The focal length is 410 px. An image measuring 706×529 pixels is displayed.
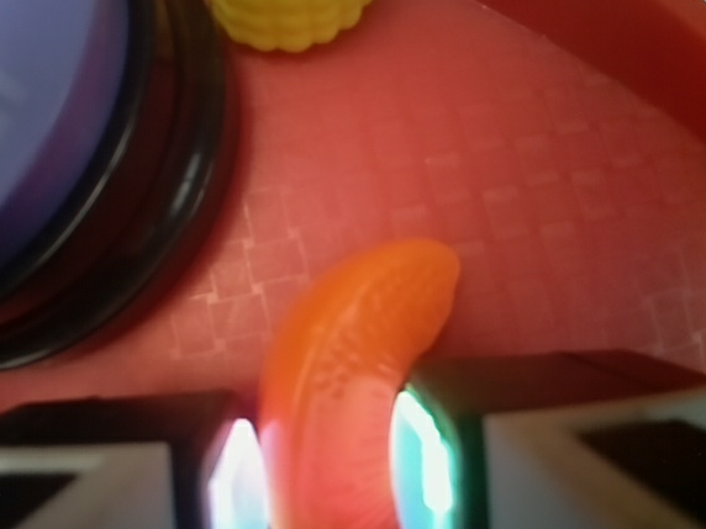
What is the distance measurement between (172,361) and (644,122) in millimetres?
97

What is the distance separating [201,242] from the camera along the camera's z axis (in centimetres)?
6.9

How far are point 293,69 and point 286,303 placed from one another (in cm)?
4.4

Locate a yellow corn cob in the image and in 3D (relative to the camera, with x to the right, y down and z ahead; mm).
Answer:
(291, 4), at (-10, -43, 66)

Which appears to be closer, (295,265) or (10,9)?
(10,9)

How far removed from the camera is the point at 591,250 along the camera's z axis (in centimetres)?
7.2

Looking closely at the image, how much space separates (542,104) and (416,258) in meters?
0.04

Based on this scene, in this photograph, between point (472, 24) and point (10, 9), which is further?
point (472, 24)

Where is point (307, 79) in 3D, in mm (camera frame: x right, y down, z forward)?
(-8, -35, 76)

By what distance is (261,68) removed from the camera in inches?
3.01

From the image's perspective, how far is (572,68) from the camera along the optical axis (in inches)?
3.03

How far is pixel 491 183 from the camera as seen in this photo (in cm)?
7.4

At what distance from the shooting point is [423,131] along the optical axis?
7.5 centimetres

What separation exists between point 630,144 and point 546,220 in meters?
0.02

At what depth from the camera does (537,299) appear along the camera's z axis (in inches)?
2.78

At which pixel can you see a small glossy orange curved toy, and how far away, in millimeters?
[349,356], 58 millimeters

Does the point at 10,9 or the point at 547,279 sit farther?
the point at 547,279

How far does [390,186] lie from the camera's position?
0.240 feet

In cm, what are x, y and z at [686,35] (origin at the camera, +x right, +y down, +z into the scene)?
(5.8, -4.0, 6.6)
